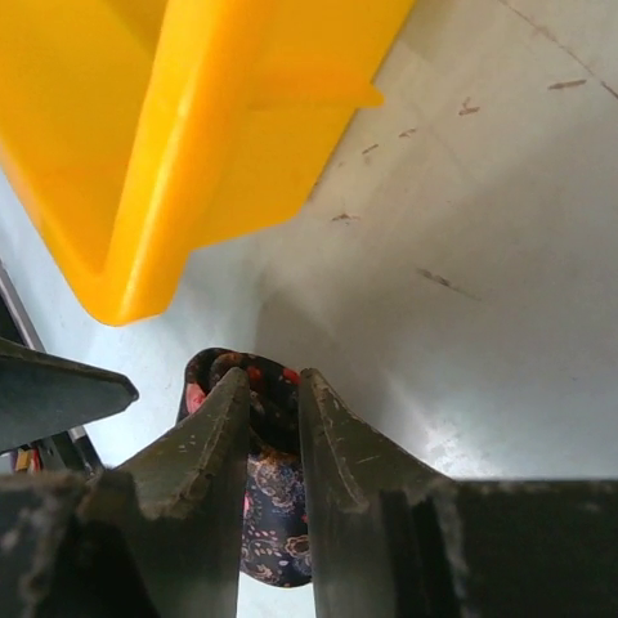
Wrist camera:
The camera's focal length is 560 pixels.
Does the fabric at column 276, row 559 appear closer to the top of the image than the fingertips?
No
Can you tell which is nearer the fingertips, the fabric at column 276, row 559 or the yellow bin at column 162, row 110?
The fabric
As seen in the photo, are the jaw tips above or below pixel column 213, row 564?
Above
